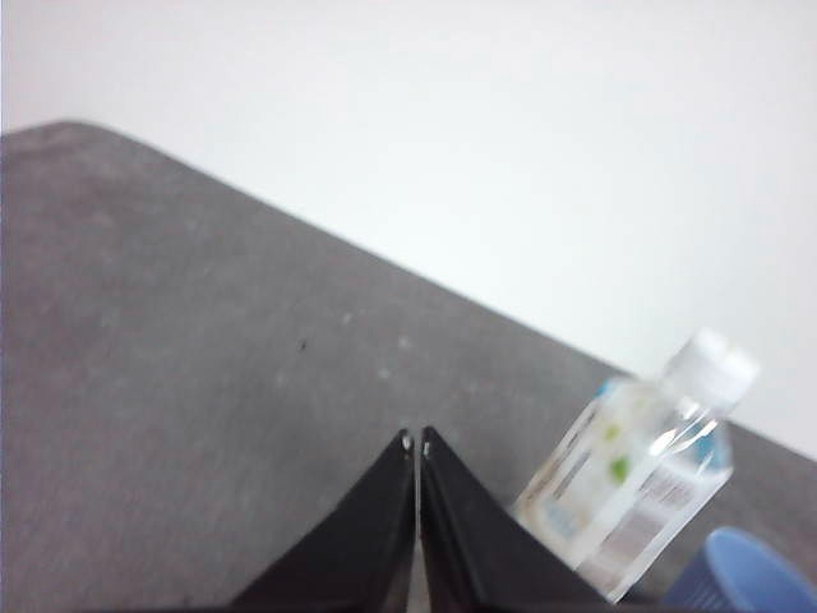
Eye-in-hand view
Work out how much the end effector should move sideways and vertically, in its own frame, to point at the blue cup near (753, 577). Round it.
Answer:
Right 19 centimetres, down 20 centimetres
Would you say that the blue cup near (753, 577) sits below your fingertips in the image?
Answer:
Yes
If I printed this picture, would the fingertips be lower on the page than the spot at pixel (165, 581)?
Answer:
No
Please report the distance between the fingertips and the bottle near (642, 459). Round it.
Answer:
Around 15 centimetres
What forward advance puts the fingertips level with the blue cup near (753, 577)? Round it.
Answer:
Around 16 centimetres
